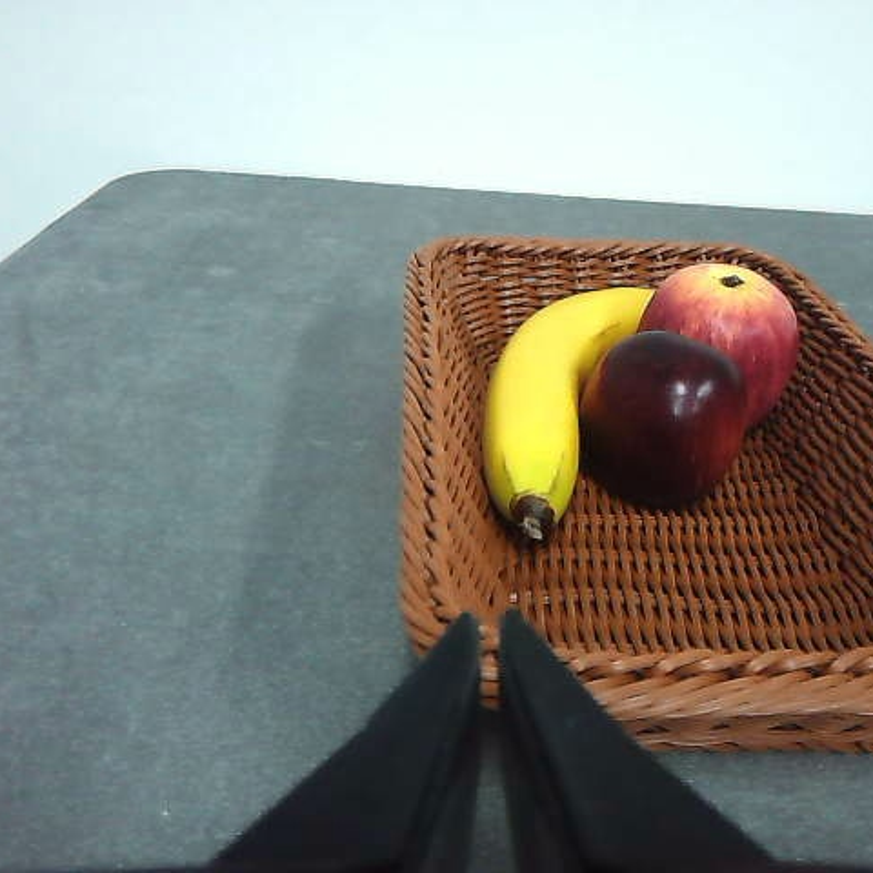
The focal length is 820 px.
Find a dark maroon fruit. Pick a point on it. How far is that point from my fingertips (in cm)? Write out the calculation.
Where the fingertips would meet: at (496, 635), depth ≈ 12.3 cm
Dark maroon fruit: at (662, 415), depth ≈ 30.1 cm
Forward = object depth − fingertip depth = 30.1 − 12.3 = 17.8 cm
Right of the fingertips ≈ 6.2 cm
Down from the fingertips ≈ -3.8 cm
Straight-line distance = √(forward² + right² + down²) = √(17.8² + 6.2² + (-3.8)²) = 19.2 cm
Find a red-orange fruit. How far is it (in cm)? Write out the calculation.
Pixel: (730, 322)
Opposite edges: (672, 274), (787, 381)
Size in pixels = √((787 − 672)² + (381 − 274)²) = 157 px
Actual size ≈ 6.7 cm
Depth = focal length × actual size / size in pixels = 820 × 6.7 / 157 = 35.0 cm
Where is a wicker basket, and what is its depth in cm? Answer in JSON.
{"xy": [442, 457], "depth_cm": 25.2}
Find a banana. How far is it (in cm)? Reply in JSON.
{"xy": [541, 390], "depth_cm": 31.9}
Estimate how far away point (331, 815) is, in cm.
7.3
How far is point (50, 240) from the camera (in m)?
0.551
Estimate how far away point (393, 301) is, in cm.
50.5
